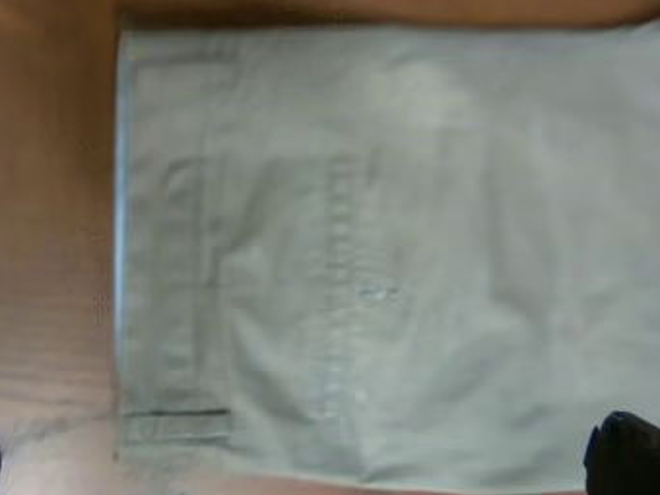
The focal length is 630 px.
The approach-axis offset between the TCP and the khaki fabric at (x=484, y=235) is 26.2 cm.
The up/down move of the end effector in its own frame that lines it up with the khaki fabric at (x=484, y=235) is 9.8 cm down.
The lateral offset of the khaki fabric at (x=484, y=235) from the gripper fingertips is 11.1 cm to the right.
